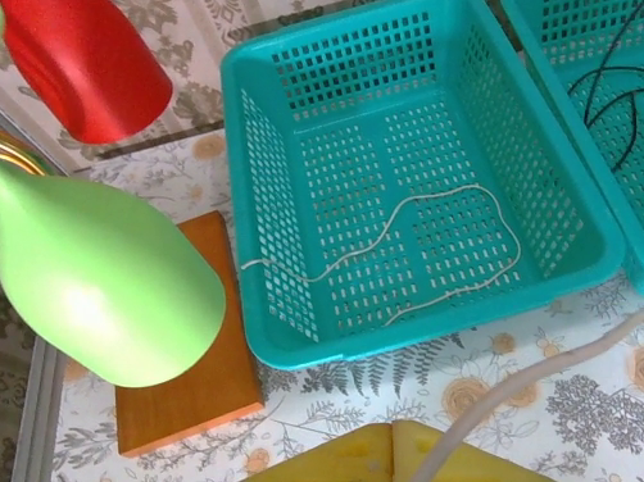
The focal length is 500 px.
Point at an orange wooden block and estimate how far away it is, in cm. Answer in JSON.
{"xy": [203, 399], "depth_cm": 41.1}
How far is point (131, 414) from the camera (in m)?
0.41
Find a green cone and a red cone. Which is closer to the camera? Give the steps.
Green cone: pixel (91, 271), depth ≈ 20.2 cm
Red cone: pixel (78, 46), depth ≈ 30.4 cm
Compare the depths: 20.2 < 30.4
Answer: green cone
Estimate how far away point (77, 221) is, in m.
0.20
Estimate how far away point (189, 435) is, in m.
0.41
